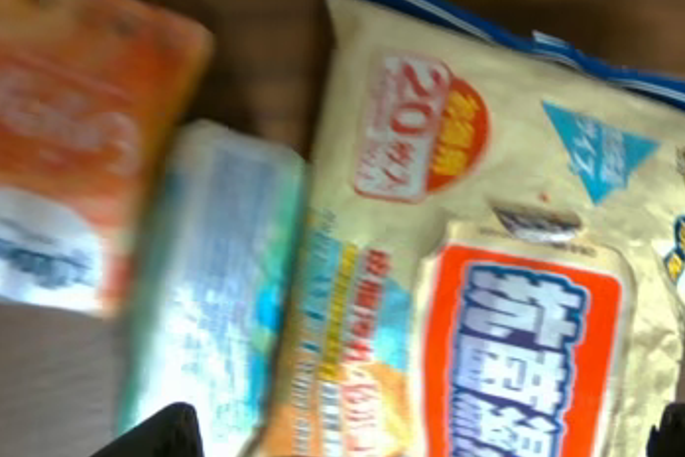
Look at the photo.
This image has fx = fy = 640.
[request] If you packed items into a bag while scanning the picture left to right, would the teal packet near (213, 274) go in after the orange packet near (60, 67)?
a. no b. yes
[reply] b
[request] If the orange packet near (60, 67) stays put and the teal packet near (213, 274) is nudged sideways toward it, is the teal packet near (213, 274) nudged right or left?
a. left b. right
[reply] a
